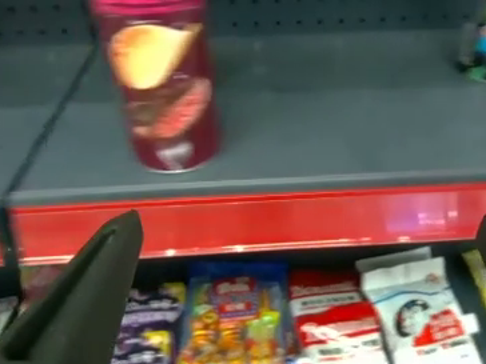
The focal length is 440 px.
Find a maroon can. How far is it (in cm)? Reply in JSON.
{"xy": [151, 28], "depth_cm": 24.6}
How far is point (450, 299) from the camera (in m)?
0.676
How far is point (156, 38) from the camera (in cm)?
24.9
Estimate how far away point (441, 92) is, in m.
0.397
